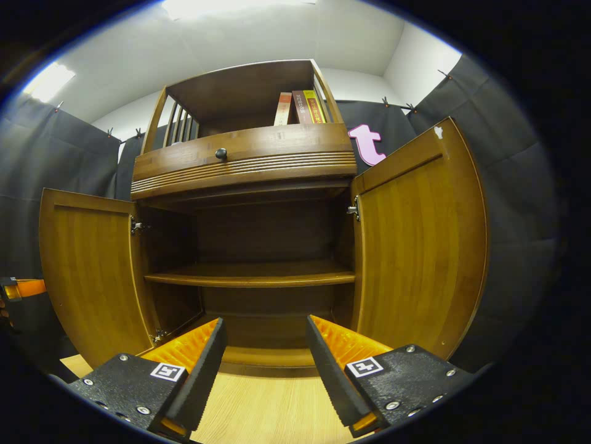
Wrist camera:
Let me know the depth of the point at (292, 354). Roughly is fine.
51 cm
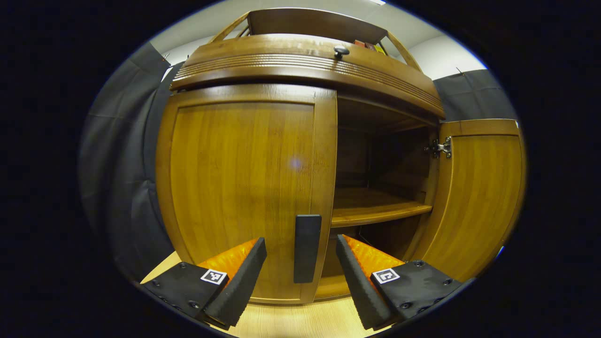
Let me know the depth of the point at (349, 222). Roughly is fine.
21 cm
